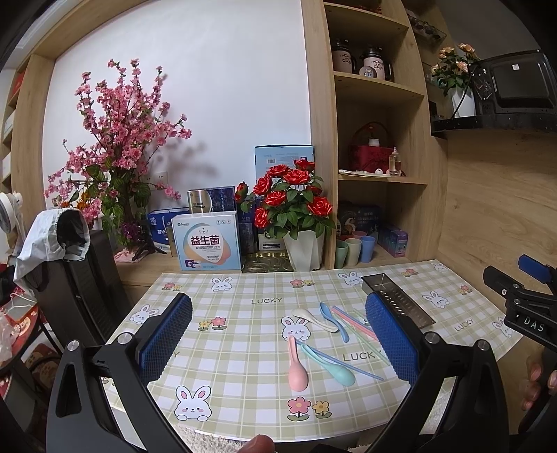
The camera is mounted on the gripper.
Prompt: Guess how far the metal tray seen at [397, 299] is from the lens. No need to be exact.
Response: 561mm

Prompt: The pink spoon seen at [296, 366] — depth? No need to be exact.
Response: 389mm

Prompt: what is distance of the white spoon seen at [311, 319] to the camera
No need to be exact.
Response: 528mm

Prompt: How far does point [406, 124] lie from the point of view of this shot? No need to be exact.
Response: 767mm

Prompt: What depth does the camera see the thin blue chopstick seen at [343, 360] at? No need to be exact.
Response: 390mm

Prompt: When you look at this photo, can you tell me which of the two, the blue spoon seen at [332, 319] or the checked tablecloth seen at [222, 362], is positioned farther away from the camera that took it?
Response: the blue spoon

